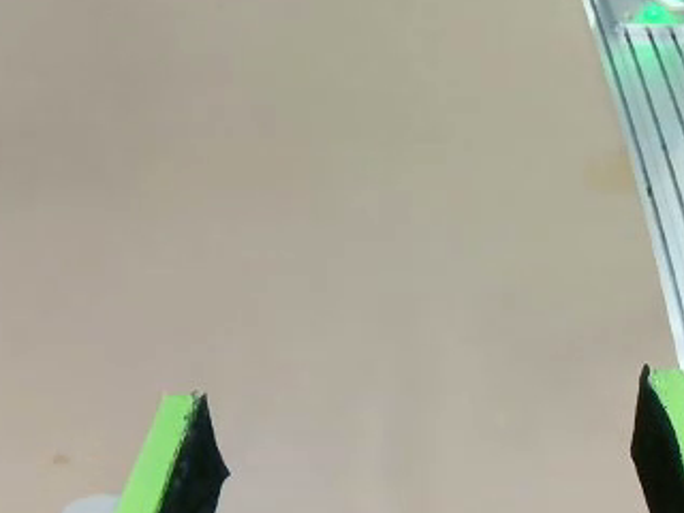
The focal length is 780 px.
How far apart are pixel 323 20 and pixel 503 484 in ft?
1.41

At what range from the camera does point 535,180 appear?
58.0 centimetres

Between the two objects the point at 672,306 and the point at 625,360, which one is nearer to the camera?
the point at 625,360

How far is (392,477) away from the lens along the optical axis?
18.49 inches

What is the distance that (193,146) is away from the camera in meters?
0.61

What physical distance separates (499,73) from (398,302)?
0.23 metres

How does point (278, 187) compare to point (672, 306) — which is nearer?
point (278, 187)

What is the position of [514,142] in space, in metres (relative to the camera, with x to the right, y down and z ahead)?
(0.137, -0.089, 0.600)

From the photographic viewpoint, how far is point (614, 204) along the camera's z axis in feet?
1.86

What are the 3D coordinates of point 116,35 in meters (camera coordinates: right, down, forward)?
(-0.211, -0.203, 0.680)

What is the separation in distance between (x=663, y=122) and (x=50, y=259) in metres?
0.63

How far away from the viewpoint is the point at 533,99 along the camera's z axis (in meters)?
0.62

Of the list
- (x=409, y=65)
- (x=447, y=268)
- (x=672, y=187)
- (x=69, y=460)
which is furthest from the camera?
(x=672, y=187)

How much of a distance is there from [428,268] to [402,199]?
61mm

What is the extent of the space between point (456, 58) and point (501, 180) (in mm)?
132

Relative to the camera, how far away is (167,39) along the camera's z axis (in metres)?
0.67

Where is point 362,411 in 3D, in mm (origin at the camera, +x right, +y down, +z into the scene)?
(13, 100, 493)

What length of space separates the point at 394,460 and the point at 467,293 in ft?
0.42

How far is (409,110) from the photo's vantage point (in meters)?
0.62

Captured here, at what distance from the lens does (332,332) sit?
0.52 metres

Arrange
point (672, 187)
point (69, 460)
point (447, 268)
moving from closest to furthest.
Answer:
point (69, 460)
point (447, 268)
point (672, 187)

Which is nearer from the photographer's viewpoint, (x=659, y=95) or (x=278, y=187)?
(x=278, y=187)

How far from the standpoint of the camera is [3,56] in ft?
2.21
